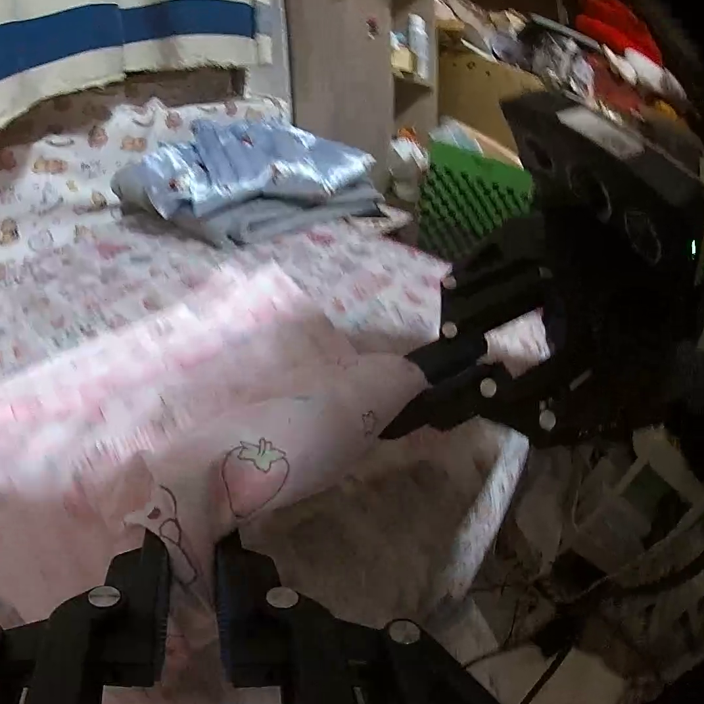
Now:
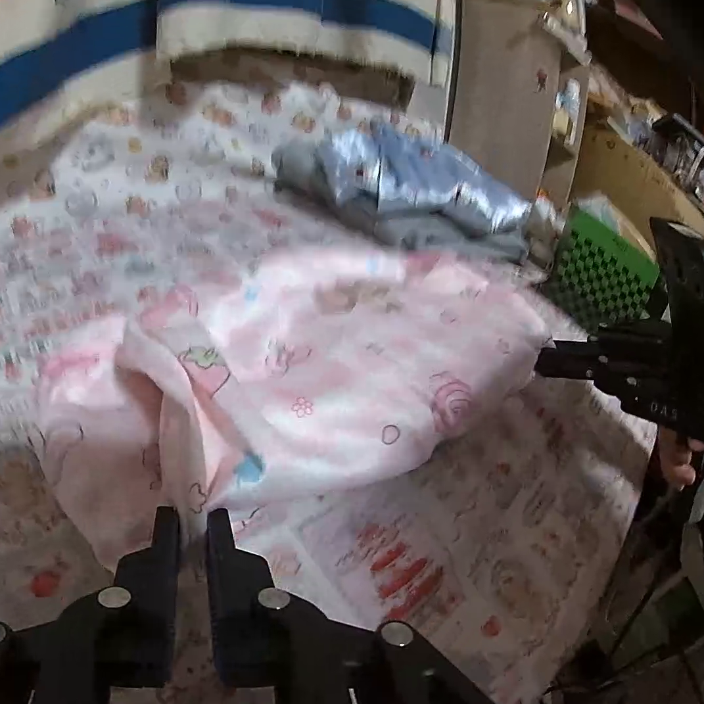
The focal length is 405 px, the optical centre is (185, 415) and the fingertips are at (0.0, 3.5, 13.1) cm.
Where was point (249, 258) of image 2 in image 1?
[80, 298]
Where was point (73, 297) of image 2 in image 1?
out of view
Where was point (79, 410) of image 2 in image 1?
out of view
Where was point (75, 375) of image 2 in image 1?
out of view
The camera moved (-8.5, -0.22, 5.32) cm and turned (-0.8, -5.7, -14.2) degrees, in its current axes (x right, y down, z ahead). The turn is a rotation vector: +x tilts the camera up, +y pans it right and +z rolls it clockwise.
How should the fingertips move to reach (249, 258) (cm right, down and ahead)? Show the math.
In image 1: (80, 298)
Lens distortion: too large to triangulate
Estimated depth ≈ 31.2 cm
Right of the camera ≈ 5.3 cm
Down from the camera ≈ -12.9 cm
From the fingertips = (right, down, depth) − fingertips = (5.3, -12.9, 31.2) − (0.0, 3.5, 13.1) = (5.3, -16.4, 18.1) cm
Between the fingers? no
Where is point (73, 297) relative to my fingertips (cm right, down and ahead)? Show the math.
In image 1: out of view, so can't triangulate
Estimated depth ≈ 26.7 cm
Right of the camera ≈ -7.8 cm
Down from the camera ≈ -8.2 cm
From the fingertips = (right, down, depth) − fingertips = (-7.8, -8.2, 26.7) − (0.0, 3.5, 13.1) = (-7.8, -11.7, 13.6) cm
Between the fingers? no
